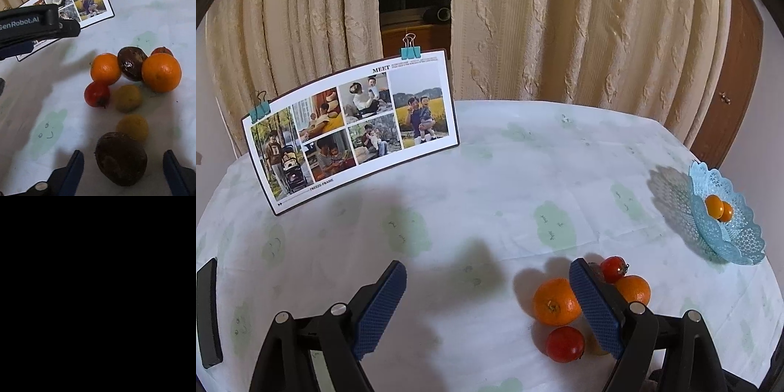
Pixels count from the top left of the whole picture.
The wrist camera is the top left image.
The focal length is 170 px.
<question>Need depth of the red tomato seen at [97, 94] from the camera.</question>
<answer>16.8 centimeters</answer>
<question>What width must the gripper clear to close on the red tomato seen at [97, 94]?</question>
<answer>2.8 centimeters</answer>
